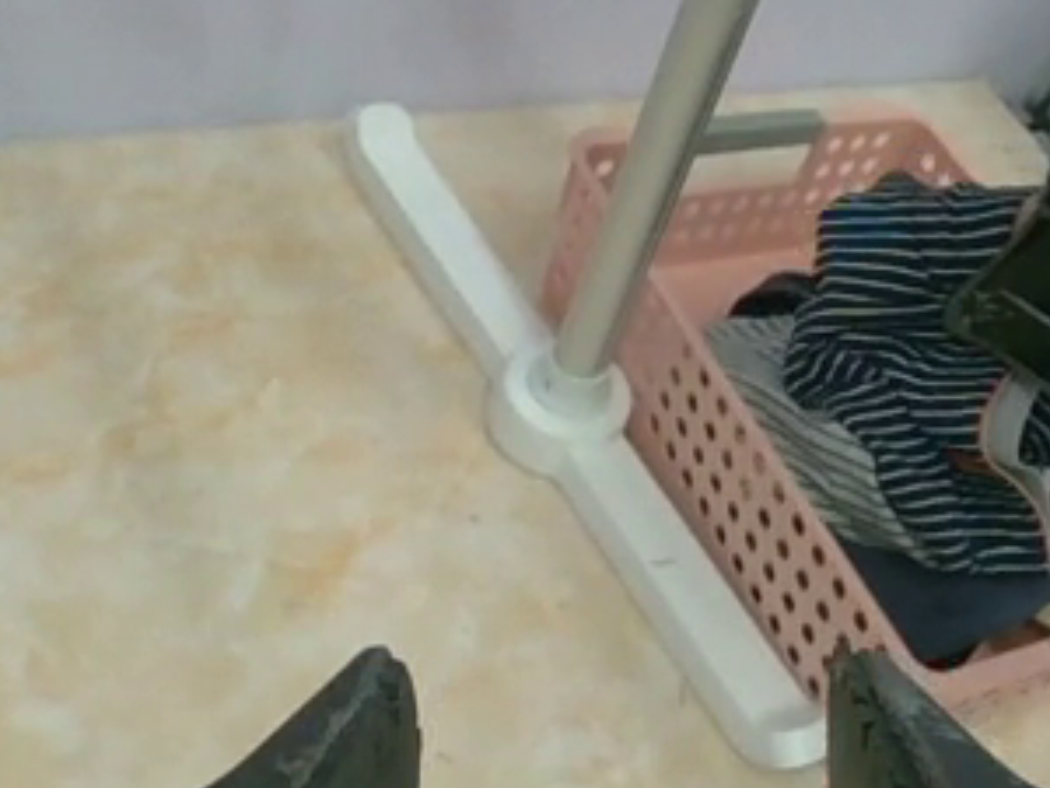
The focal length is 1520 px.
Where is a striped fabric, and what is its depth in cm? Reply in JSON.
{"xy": [974, 439], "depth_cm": 56.2}
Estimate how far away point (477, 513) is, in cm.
61.6
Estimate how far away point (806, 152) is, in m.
0.733
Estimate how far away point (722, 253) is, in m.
0.755
